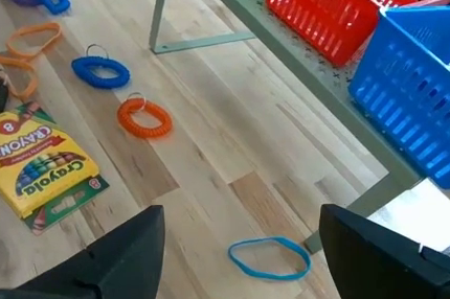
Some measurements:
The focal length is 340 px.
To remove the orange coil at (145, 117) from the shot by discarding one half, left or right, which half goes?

left

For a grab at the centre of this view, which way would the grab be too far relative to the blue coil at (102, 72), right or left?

right

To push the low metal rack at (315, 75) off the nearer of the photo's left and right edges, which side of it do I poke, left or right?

left

